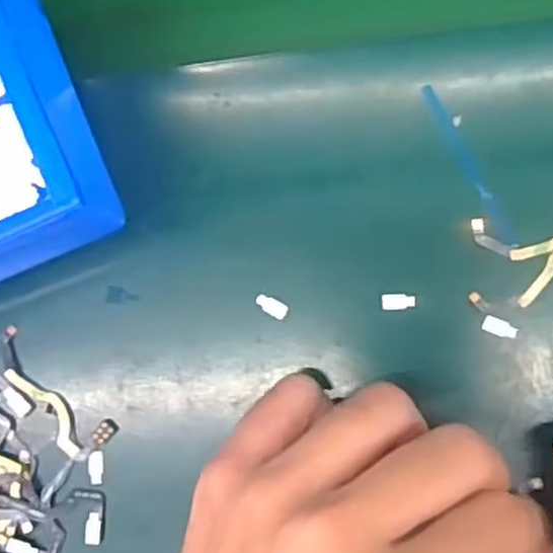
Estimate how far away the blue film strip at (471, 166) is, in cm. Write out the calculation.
Edge pixels: (426, 84), (508, 244)
True size ≈ 5.8 cm
Size in pixels = √((508 − 426)² + (244 − 84)²) = 180 px
Focal length ≈ 770 px
Depth = focal length × true size / size in pixels = 770 × 5.8 / 180 = 24.8 cm
